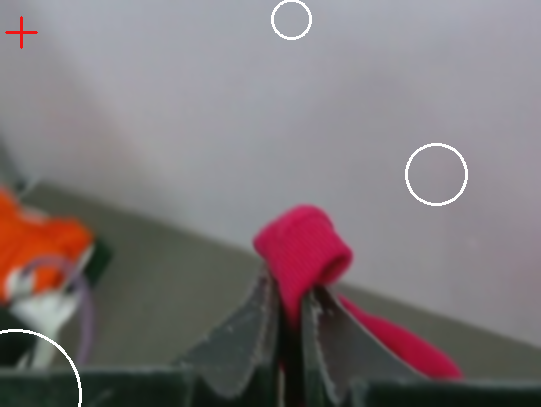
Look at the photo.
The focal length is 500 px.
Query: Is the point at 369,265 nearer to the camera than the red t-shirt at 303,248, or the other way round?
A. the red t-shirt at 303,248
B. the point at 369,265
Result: A. the red t-shirt at 303,248
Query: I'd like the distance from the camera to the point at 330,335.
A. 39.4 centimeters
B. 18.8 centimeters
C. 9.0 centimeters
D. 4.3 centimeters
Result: C. 9.0 centimeters
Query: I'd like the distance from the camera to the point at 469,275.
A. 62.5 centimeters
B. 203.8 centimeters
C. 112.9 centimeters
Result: A. 62.5 centimeters
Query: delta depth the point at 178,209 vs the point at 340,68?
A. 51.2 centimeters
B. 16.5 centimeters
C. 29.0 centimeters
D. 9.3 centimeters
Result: C. 29.0 centimeters
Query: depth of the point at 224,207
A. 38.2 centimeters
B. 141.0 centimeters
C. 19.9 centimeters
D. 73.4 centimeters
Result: D. 73.4 centimeters
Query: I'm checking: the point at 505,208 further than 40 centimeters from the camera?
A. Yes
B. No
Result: A. Yes
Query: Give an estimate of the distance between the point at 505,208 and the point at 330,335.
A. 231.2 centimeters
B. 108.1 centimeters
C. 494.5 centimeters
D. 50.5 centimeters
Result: D. 50.5 centimeters
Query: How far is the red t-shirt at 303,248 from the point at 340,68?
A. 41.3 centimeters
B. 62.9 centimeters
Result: A. 41.3 centimeters
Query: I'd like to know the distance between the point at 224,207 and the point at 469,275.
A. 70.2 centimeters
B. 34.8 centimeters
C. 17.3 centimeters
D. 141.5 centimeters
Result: B. 34.8 centimeters
